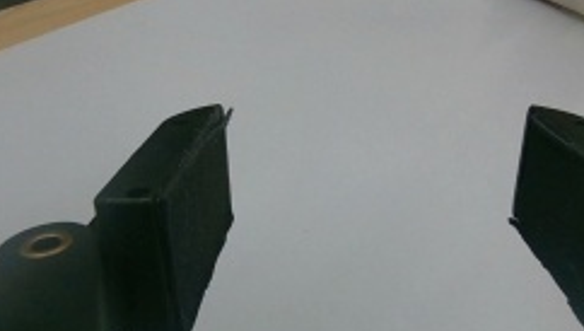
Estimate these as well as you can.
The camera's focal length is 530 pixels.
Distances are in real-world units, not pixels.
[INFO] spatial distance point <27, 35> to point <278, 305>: 0.27 m
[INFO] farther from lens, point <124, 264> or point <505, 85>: Point <505, 85>
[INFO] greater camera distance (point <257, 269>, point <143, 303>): Point <257, 269>
